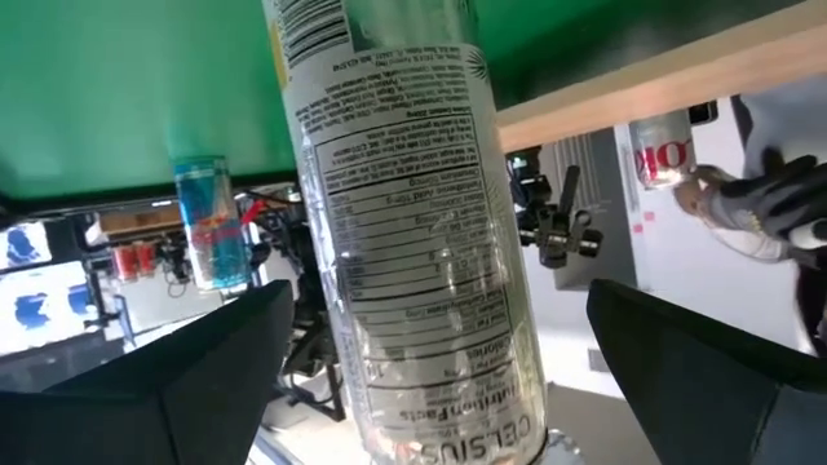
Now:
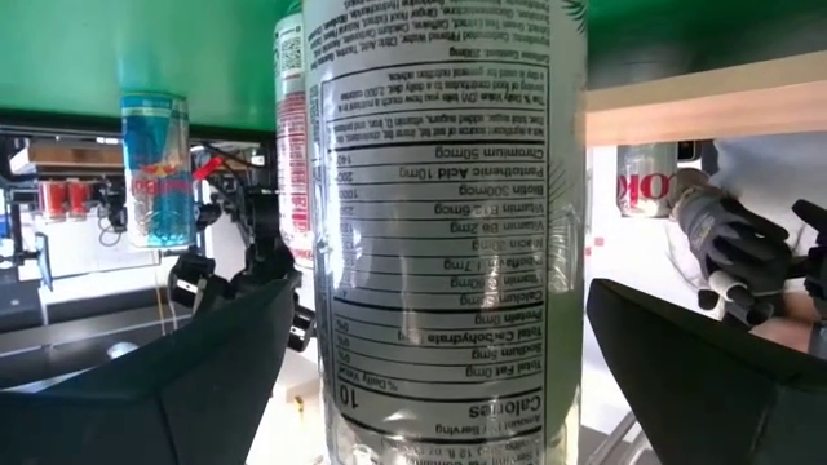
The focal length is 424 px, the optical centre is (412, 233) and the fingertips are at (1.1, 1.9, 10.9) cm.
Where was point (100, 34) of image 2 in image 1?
[146, 117]
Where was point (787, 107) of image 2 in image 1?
[745, 69]
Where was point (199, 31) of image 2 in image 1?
[228, 105]
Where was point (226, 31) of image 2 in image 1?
[249, 101]
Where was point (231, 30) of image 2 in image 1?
[253, 99]
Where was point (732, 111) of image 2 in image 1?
[699, 81]
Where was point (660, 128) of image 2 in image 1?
[663, 100]
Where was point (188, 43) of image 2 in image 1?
[220, 115]
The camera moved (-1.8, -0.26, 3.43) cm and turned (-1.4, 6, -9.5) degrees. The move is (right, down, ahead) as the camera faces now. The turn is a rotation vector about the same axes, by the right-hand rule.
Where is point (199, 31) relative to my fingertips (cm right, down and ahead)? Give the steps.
Same point in image 1: (228, 105)
Lens distortion: small
Corrected for the turn = (228, 105) rotated by (1.4, -6, 9.5) degrees = (197, 53)
Shift in y = 53 − 31 = 22 px
Pixels from centre = 53 − 233 = -180 px
Depth = (focal length × move down − pixels from centre × move ahead) ÷ shift = (424 × (-0.26) − (-180) × 3.43) ÷ 22 = (-110.24 − (-617.4)) ÷ 22 = 507.16 ÷ 22 = 23.1 cm
Right of the camera ≈ -11.8 cm
Down from the camera ≈ -11.1 cm
Offset = (right, down, depth) − fingertips = (-11.8, -11.1, 23.1) − (1.1, 1.9, 10.9) = (-12.9, -13.0, 12.2) cm
If I closed now, would that point be between the fingertips? no
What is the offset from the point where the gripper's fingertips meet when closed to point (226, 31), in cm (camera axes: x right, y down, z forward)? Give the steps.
Same point in image 1: (249, 101)
Lens distortion: small
Corrected for the turn = (249, 101) rotated by (1.4, -6, 9.5) degrees = (221, 53)
Shift in y = 53 − 31 = 22 px
Pixels from centre = 53 − 233 = -180 px
Depth = (focal length × move down − pixels from centre × move ahead) ÷ shift = (424 × (-0.26) − (-180) × 3.43) ÷ 22 = (-110.24 − (-617.4)) ÷ 22 = 507.16 ÷ 22 = 23.1 cm
Right of the camera ≈ -10.2 cm
Down from the camera ≈ -11.1 cm
Offset = (right, down, depth) − fingertips = (-10.2, -11.1, 23.1) − (1.1, 1.9, 10.9) = (-11.3, -13.0, 12.2) cm
If I closed now, would that point be between the fingertips? no
